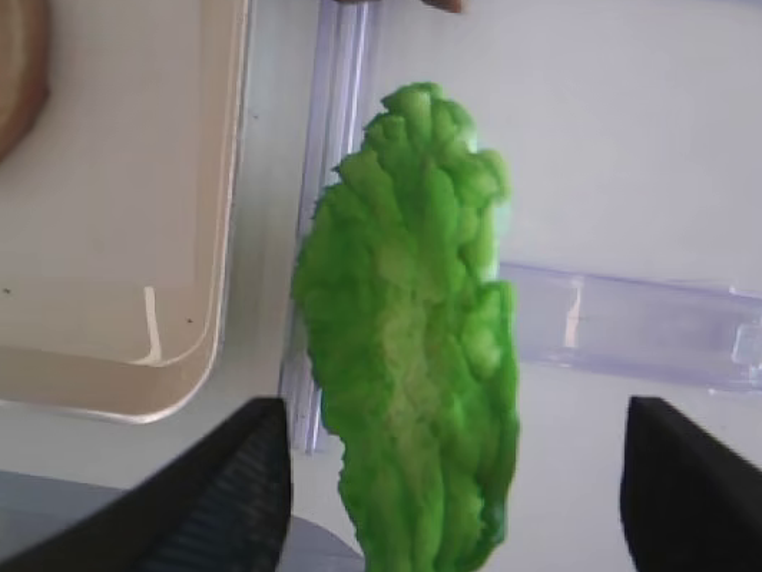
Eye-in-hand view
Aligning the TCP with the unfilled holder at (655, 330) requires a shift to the right.
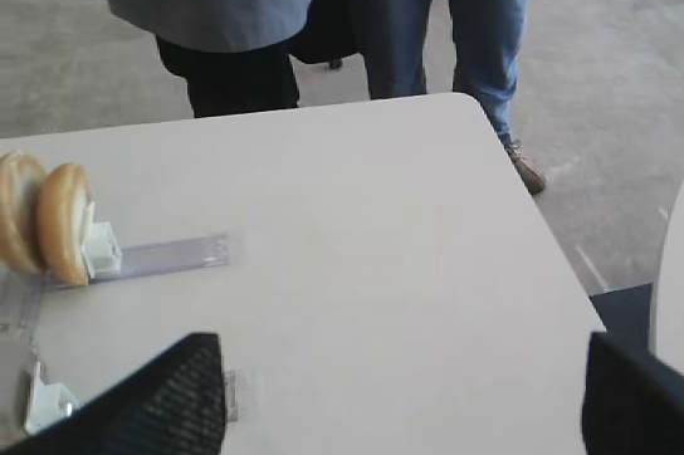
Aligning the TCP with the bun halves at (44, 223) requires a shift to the left.
